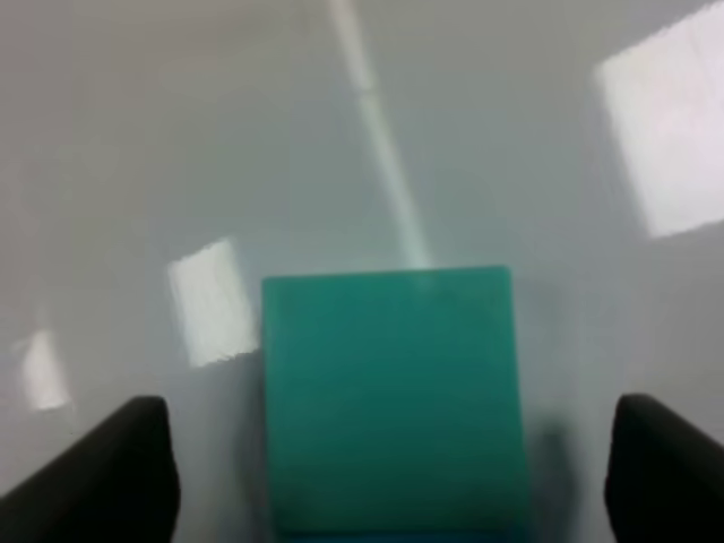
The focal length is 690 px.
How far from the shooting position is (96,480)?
92 millimetres

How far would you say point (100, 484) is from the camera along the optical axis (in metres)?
0.09

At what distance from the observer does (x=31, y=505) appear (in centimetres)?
8.5

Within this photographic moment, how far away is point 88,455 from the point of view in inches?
3.78

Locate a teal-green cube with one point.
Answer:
(389,396)

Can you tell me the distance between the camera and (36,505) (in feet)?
0.28

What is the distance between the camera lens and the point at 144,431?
0.350 ft
